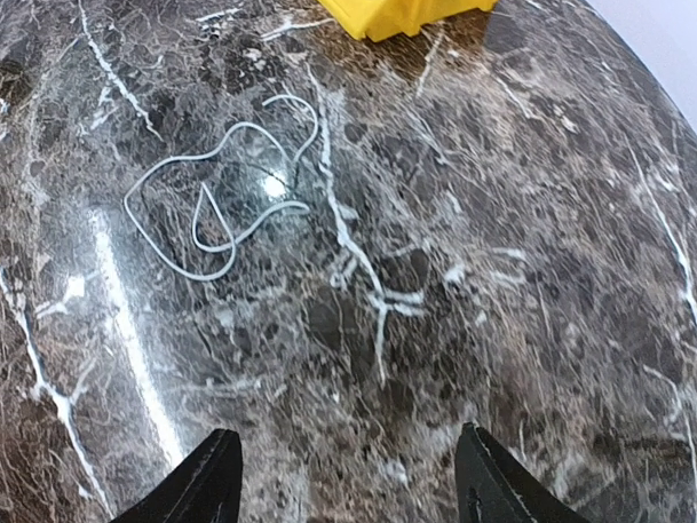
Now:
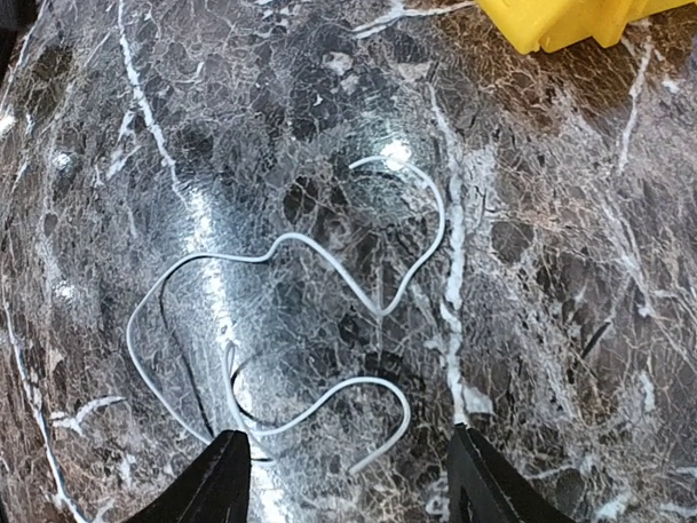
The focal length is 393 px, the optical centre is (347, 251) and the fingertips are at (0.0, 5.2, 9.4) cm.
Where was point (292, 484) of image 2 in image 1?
[240, 286]
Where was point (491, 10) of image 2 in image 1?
[340, 19]
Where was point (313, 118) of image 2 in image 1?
[239, 83]
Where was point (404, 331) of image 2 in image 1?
[301, 180]
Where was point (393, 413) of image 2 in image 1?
[300, 226]
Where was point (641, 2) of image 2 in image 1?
[427, 8]
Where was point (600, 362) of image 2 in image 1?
[417, 186]
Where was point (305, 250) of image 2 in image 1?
[239, 147]
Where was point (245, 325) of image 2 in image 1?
[203, 193]
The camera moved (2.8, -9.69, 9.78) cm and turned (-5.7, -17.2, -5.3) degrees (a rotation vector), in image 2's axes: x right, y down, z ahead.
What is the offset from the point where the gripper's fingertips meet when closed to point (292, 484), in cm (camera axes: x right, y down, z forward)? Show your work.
Same point in image 1: (240, 286)
Lens distortion: too large to triangulate
Depth by eye: about 13.5 cm
Right of the camera: about -2.2 cm
Down from the camera: about 9.2 cm
Offset = (right, down, depth) - fingertips = (-2.2, 9.2, 13.5) - (0.0, 5.2, 9.4) = (-2.2, 4.0, 4.1) cm
Between the fingers? no
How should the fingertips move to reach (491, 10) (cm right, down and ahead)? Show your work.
Same point in image 1: (340, 19)
Lens distortion: too large to triangulate
Depth by eye: about 12.6 cm
Right of the camera: about 5.6 cm
Down from the camera: about -9.4 cm
Offset = (right, down, depth) - fingertips = (5.6, -9.4, 12.6) - (0.0, 5.2, 9.4) = (5.6, -14.6, 3.2) cm
Between the fingers? no
